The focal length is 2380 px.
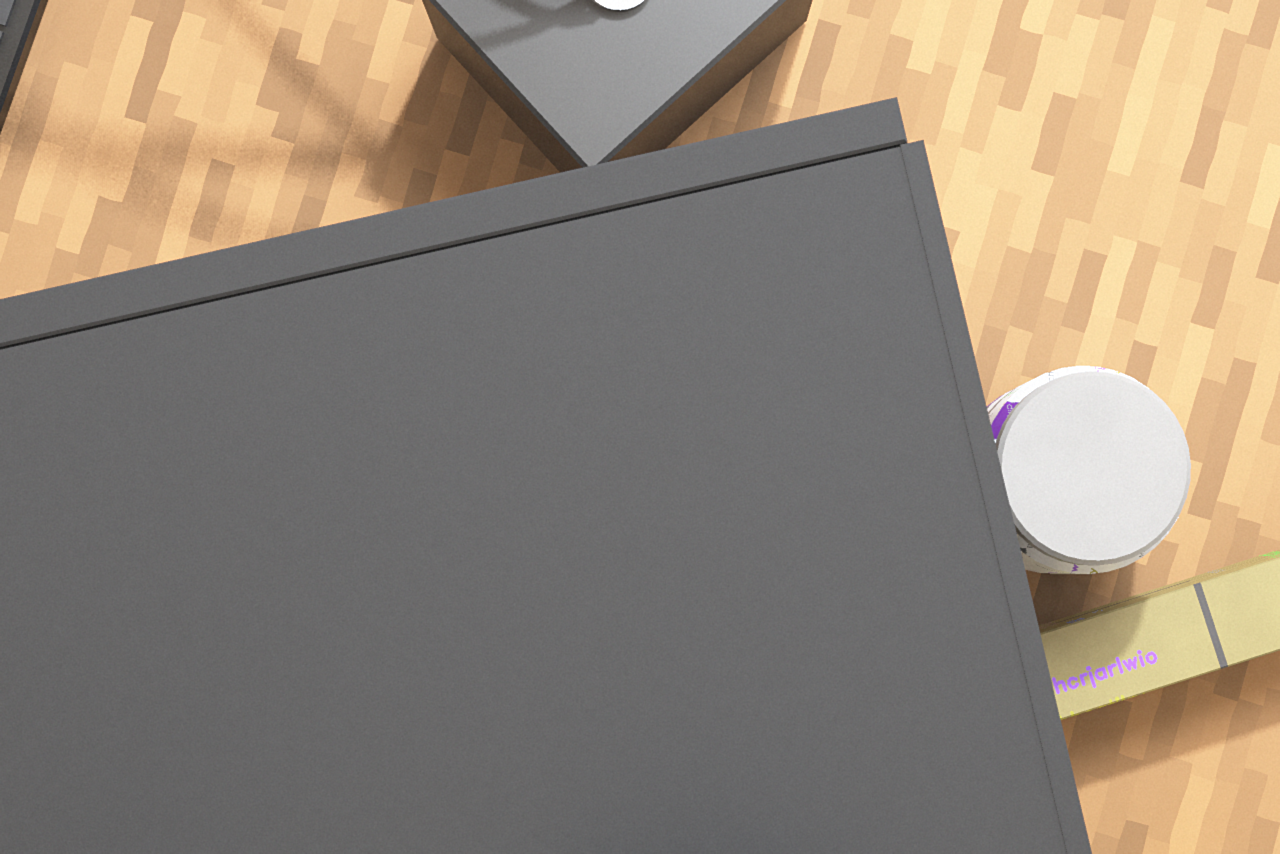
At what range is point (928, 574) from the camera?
0.702 metres

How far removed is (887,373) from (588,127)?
288 millimetres

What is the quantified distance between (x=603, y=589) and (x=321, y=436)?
0.095m

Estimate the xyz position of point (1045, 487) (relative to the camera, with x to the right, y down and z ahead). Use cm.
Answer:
(16.0, 2.4, 93.9)

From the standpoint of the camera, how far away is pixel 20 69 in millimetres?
1052

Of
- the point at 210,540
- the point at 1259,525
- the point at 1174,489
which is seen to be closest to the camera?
the point at 210,540

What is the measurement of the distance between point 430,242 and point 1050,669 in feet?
1.319

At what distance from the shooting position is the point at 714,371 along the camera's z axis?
0.706 m

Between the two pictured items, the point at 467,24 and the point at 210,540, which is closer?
the point at 210,540

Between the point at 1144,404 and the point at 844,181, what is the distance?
0.910 feet

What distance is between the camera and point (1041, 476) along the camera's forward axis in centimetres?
93.9

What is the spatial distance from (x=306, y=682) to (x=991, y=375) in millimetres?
441

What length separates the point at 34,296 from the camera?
2.322ft

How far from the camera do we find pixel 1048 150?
105.5cm

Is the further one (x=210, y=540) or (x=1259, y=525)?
(x=1259, y=525)

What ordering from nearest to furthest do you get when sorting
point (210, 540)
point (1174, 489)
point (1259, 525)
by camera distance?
point (210, 540) < point (1174, 489) < point (1259, 525)

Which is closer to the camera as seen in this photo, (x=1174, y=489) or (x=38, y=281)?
(x=1174, y=489)

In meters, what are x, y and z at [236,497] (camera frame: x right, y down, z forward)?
(-0.119, 0.021, 0.704)

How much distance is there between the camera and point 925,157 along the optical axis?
709mm

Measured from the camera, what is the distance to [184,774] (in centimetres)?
69.9

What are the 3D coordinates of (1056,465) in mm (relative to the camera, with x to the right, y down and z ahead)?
(164, 15, 940)

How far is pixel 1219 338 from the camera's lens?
1.049m

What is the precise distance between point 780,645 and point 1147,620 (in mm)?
342
